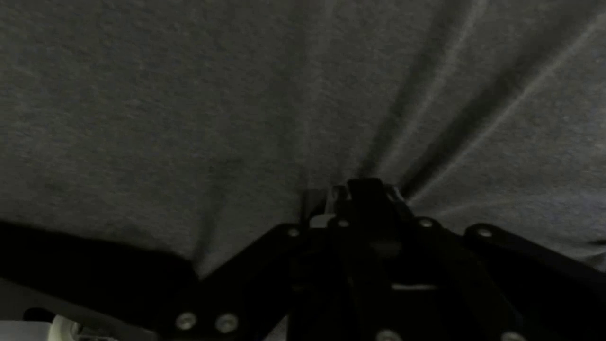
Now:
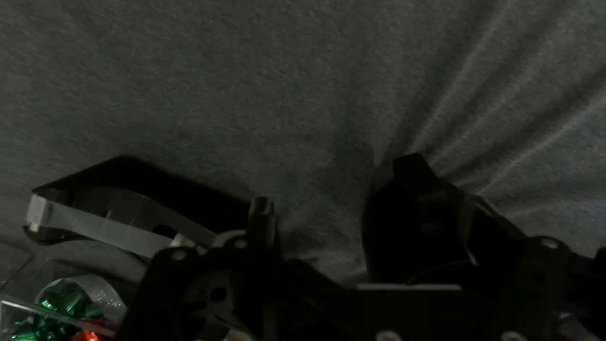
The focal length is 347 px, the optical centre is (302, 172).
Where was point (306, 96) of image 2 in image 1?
[195, 124]
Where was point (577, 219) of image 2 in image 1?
[522, 217]
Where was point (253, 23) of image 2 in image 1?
[106, 45]
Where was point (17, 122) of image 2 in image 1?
out of view
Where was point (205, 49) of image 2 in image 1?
[52, 84]
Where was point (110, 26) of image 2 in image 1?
out of view
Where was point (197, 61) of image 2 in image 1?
[46, 99]
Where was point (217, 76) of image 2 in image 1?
[77, 114]
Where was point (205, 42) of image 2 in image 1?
[50, 75]
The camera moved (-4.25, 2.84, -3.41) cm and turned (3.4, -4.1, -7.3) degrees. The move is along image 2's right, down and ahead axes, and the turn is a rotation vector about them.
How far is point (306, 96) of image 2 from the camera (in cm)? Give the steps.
In image 1: (195, 124)
Lens distortion: small
Without the rotation = (195, 124) rotated by (-3.4, 4.1, 7.3) degrees = (228, 134)
Shift in x = 228 - 306 = -78 px
Pixels from centre = 228 - 302 = -74 px
Depth = (focal length * move right - pixels from centre * move ahead) / shift = (347 * (-4.25) - (-74) * (-3.41)) / (-78) = (-1474.75 - 252.34) / (-78) = -1727.09 / (-78) = 22.1 cm
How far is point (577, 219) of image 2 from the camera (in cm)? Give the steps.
In image 1: (522, 217)
Lens distortion: small
Without the rotation = (522, 217) rotated by (-3.4, 4.1, 7.3) degrees = (552, 272)
Shift in y = 272 - 219 = 53 px
Pixels from centre = 272 - 172 = 100 px
Depth = (focal length * move down - pixels from centre * move ahead) / shift = (347 * 2.84 - 100 * (-3.41)) / 53 = (985.48 - (-341)) / 53 = 1326.48 / 53 = 25.0 cm
